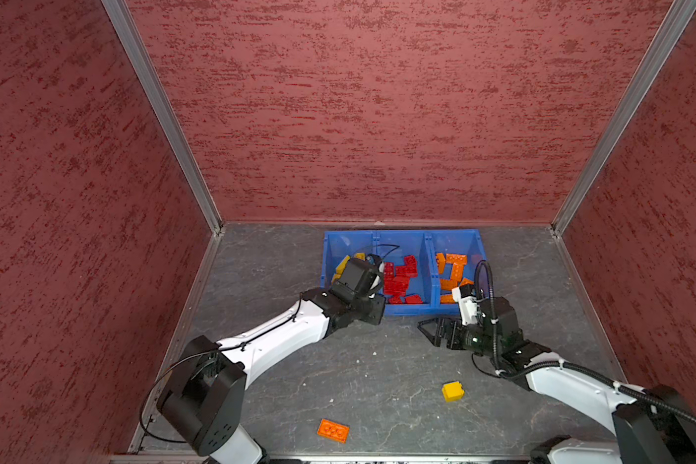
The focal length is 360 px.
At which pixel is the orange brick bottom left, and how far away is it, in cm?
(337, 431), 81.0 cm
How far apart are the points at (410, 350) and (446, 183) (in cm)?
52.8
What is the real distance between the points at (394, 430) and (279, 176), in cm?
79.2
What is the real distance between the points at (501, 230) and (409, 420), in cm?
70.9
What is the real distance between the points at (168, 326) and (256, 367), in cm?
66.5
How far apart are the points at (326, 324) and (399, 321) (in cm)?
43.8
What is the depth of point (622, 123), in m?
0.954
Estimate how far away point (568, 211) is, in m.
1.204
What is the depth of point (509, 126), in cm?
97.8
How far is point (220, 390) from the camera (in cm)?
43.9
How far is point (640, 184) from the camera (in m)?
0.904
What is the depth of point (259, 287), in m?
1.069
